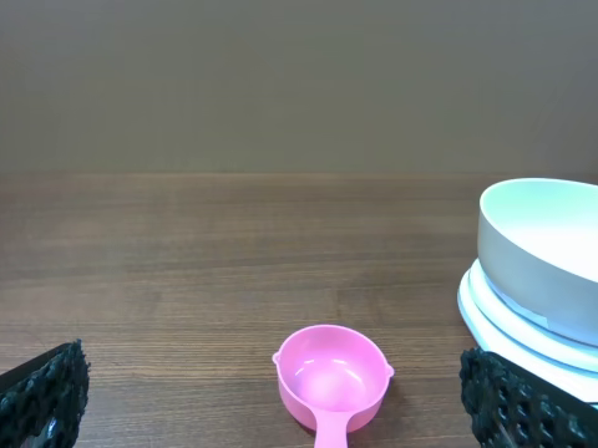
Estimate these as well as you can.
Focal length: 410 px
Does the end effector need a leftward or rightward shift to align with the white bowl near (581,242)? Right, no doubt.
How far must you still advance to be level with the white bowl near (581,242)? Close to 0.248 m.
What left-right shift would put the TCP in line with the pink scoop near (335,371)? From here, 0.037 m to the right.
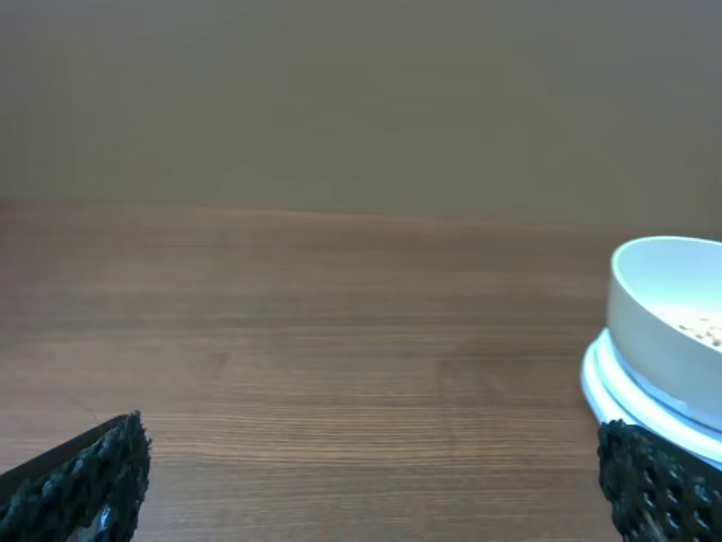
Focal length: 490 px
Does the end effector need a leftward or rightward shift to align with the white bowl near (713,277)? Right, no doubt.
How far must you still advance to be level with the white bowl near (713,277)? Close to 0.263 m.
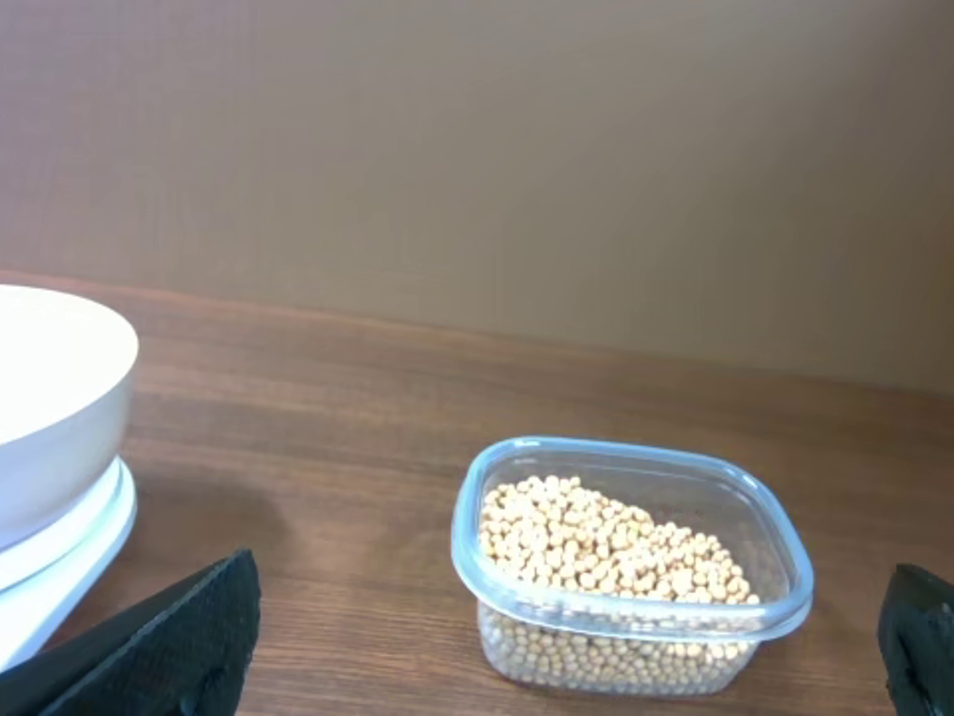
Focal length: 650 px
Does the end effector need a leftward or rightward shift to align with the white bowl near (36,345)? Left, no doubt.
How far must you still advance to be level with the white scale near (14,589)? Close to 0.123 m.
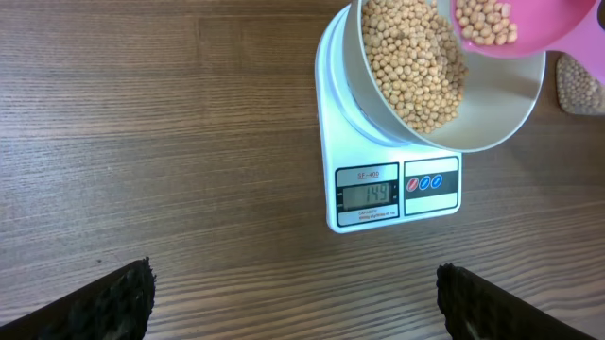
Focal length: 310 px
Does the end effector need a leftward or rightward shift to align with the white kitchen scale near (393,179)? Right, no doubt.
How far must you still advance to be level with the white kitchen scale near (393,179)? Close to 0.190 m.
